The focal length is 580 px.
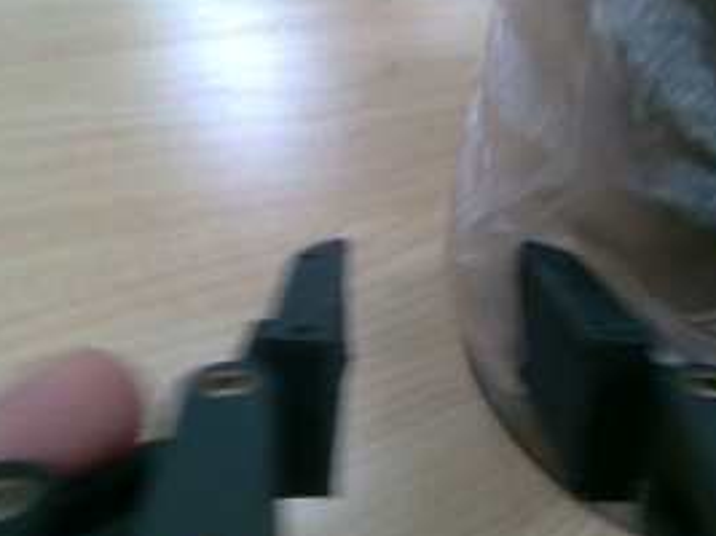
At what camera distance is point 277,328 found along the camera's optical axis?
0.08 metres

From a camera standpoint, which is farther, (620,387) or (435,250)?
(435,250)

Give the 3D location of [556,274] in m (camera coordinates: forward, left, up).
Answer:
(0.092, -0.032, -0.001)

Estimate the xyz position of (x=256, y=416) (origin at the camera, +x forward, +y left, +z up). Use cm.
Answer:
(6.5, 1.1, -1.6)

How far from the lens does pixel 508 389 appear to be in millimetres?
163

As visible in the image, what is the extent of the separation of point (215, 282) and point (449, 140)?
0.12 m

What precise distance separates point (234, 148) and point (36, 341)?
101mm

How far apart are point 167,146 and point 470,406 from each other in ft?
0.49

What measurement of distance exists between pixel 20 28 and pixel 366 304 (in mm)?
212

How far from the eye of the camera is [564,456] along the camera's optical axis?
82mm

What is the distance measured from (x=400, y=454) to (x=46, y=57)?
0.23 meters

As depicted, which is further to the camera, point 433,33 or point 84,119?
point 433,33

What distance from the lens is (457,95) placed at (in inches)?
10.76

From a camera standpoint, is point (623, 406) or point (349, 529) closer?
point (623, 406)

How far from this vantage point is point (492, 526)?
154 mm

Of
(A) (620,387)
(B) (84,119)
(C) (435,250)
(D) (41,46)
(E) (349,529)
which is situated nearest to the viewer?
(A) (620,387)

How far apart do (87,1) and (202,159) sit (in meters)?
0.13

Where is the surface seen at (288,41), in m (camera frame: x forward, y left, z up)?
(0.285, 0.034, 0.111)

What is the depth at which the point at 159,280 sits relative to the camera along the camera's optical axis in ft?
0.63

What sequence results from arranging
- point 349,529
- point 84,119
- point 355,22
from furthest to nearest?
point 355,22
point 84,119
point 349,529

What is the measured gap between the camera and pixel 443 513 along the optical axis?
155mm

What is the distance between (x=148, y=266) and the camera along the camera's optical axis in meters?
0.19

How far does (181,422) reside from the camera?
0.212 feet
